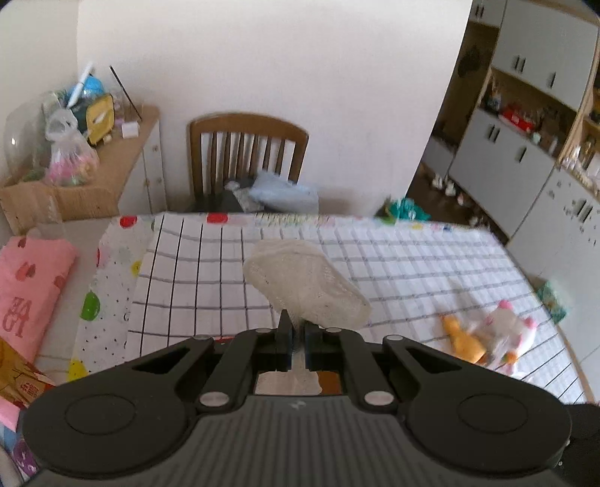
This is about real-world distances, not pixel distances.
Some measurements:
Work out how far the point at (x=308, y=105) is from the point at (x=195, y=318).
I'd say 98.5 centimetres.
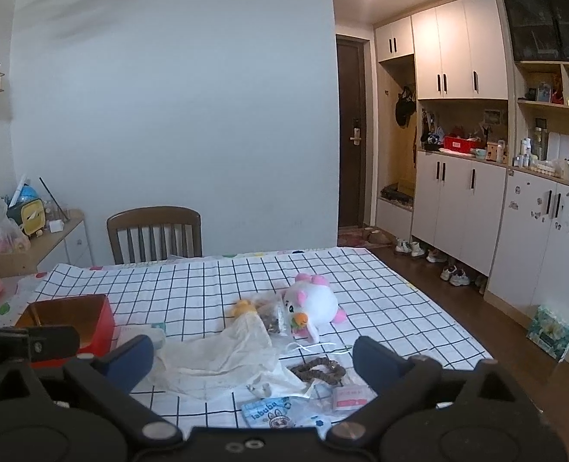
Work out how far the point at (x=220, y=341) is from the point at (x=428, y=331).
I'd say 37.3 centimetres.
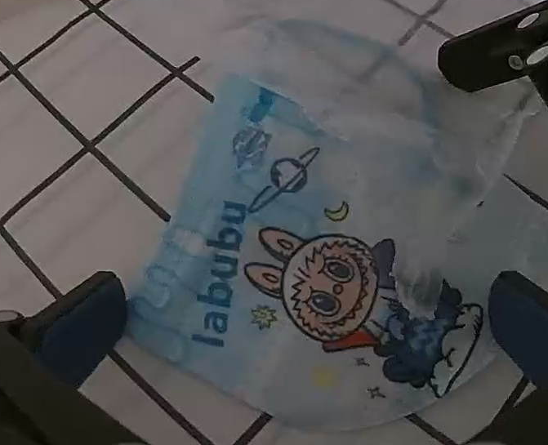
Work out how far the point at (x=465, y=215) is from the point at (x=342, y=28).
I'd say 8.2 centimetres.
